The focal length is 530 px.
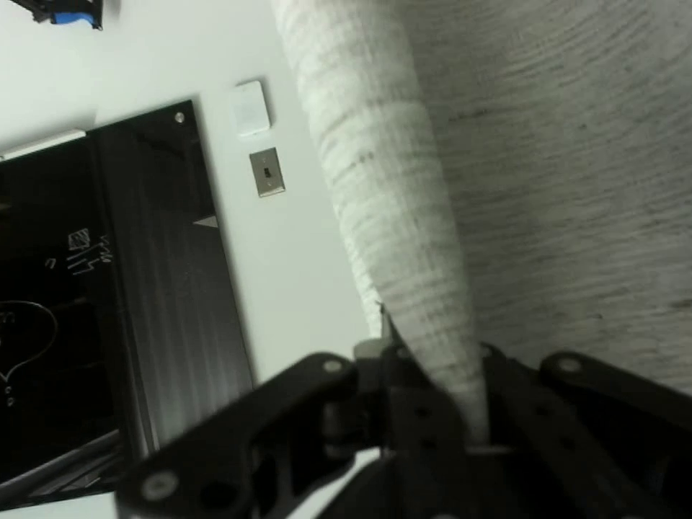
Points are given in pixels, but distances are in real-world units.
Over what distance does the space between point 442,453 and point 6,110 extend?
130.5cm

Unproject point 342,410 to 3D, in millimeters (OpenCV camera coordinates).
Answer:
(-1, 34, 119)

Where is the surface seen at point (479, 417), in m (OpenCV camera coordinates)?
(0.028, 0.033, 0.112)

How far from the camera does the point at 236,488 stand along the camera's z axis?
8.6cm

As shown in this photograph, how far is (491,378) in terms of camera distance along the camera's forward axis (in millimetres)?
119

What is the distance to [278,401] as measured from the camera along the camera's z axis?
0.350 feet

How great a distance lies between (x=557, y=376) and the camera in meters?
0.120

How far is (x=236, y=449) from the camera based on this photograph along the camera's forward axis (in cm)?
9.2

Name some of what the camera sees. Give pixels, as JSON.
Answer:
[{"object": "light switch", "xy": [267, 172]}, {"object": "light grey woven curtain", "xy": [612, 188]}]

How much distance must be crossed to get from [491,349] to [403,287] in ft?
0.092

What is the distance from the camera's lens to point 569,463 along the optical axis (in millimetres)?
85

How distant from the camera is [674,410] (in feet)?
0.351

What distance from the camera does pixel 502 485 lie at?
0.291 feet

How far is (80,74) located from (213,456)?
1.195 meters

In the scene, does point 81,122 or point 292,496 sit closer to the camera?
point 292,496

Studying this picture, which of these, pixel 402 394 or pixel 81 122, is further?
pixel 81 122

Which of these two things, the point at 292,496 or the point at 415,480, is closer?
the point at 415,480

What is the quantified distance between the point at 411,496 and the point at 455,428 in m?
0.022
